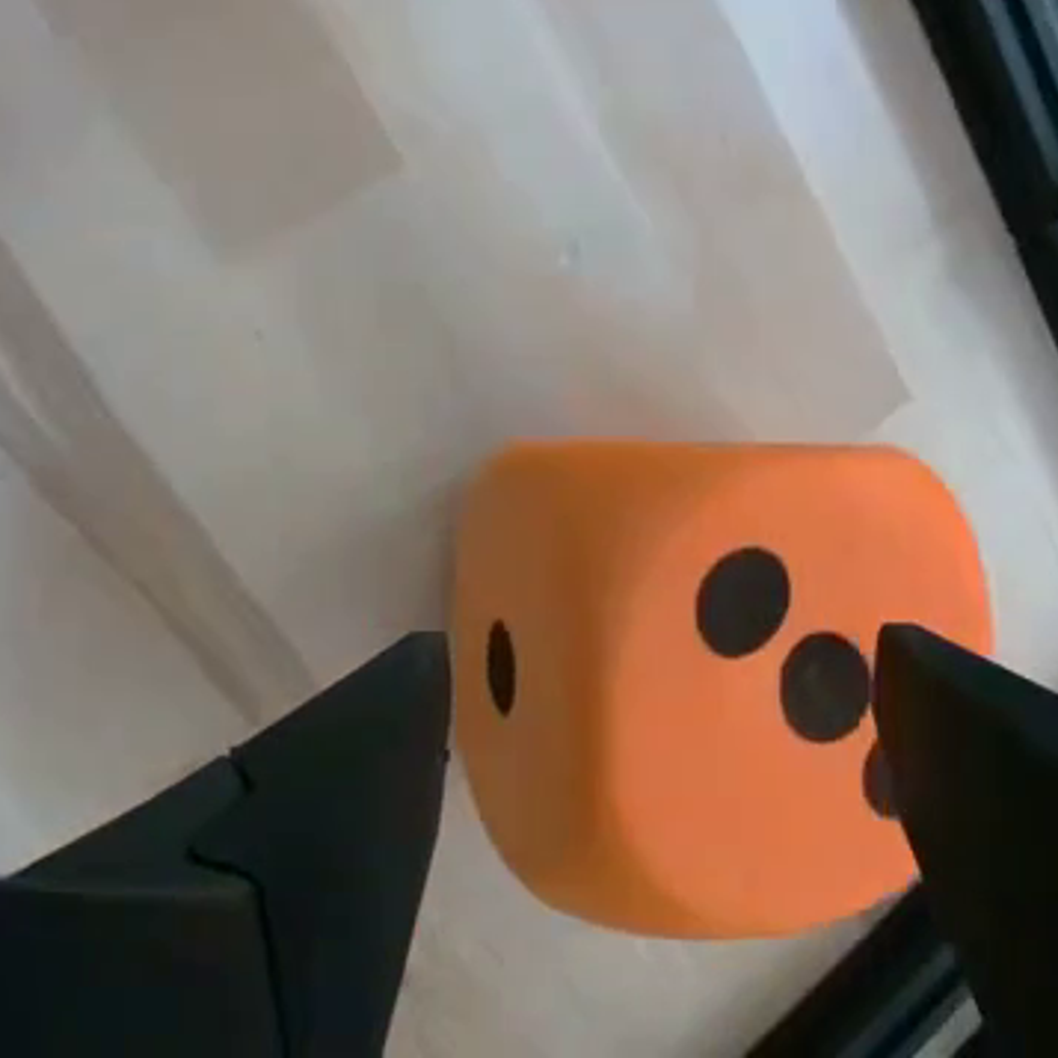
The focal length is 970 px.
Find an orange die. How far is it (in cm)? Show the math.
Location: (689, 579)
Opposite edges: (714, 936), (725, 447)
Size in the image = sqrt((725 - 714)**2 + (936 - 447)**2) = 489 px
Actual size ~ 7.7 cm
Depth = focal length * actual size / size in the image = 970 * 7.7 / 489 = 15.3 cm
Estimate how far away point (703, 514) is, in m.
0.146
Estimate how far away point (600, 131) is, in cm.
21.8
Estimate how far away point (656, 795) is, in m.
0.145
